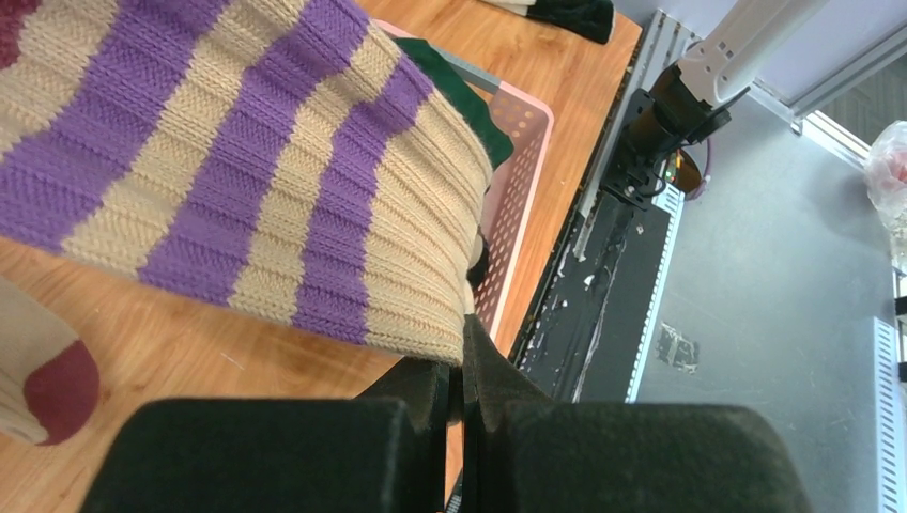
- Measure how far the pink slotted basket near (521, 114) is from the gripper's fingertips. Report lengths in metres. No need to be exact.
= 0.38
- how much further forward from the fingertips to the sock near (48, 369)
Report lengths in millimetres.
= 61
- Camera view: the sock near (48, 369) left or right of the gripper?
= left
